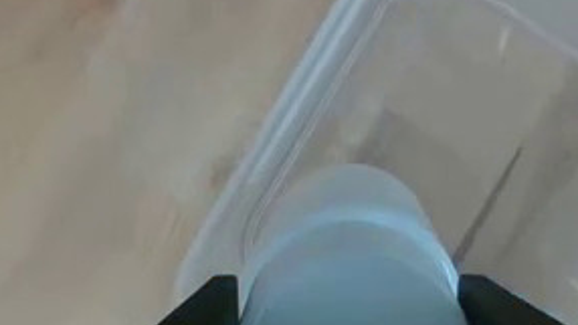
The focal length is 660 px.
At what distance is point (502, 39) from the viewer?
214 mm

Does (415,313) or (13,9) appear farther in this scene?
(13,9)

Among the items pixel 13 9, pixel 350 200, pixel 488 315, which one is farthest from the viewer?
pixel 13 9

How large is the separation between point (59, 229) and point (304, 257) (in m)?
0.135

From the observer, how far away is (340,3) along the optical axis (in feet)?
0.696

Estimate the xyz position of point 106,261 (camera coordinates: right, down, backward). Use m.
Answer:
(-0.058, 0.032, -0.209)

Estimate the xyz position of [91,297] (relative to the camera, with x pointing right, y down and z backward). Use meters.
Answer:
(-0.063, 0.043, -0.209)

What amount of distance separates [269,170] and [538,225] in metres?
0.090

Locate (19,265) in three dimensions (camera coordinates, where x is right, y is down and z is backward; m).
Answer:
(-0.085, 0.033, -0.208)

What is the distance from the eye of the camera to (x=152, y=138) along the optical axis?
0.210 meters

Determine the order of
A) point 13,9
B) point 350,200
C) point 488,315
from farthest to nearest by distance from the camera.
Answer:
point 13,9 > point 350,200 > point 488,315

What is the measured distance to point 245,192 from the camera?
21.1 cm

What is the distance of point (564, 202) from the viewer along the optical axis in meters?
0.216

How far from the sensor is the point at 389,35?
0.213m

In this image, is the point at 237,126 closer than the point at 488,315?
No

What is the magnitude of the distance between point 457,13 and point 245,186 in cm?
8.8

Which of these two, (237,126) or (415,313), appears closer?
(415,313)

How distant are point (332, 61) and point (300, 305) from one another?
5.11 inches

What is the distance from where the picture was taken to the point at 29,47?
0.208m

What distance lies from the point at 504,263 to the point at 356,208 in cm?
12.3

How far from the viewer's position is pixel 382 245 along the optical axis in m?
0.097

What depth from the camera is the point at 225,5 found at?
0.210 meters
